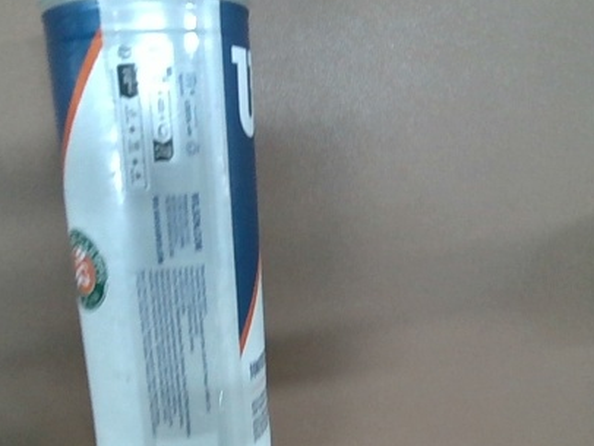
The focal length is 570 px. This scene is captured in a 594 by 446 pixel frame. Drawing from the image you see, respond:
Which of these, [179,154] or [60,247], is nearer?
[179,154]

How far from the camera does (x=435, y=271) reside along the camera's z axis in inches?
10.91

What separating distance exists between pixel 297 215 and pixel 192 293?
0.084m

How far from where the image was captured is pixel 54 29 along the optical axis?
0.186m

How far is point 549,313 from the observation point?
11.25 inches

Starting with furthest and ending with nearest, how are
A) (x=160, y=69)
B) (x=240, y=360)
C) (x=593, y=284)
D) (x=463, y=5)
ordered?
1. (x=593, y=284)
2. (x=463, y=5)
3. (x=240, y=360)
4. (x=160, y=69)

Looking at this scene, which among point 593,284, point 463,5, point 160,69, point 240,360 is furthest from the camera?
point 593,284

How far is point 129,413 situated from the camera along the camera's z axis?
20.1 centimetres

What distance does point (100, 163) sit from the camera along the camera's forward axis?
0.187m

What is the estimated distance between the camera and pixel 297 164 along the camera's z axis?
0.862ft

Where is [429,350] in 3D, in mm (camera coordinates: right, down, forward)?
(66, 64, 283)

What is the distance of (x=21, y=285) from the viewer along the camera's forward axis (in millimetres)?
259

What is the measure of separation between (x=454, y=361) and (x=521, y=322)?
0.125 feet

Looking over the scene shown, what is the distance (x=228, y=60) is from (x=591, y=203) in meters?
0.187

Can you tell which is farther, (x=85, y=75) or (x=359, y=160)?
(x=359, y=160)

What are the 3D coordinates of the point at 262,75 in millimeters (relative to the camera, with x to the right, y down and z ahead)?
(-16, -64, 255)

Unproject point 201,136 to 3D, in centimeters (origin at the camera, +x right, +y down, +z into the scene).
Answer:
(-3.2, -2.9, 19.1)

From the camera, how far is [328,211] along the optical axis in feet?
0.878

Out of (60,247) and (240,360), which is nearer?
(240,360)

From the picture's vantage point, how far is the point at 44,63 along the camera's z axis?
245mm

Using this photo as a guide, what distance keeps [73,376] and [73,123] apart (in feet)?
0.463

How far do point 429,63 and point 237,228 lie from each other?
0.121 metres

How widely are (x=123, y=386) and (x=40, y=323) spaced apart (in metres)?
0.089
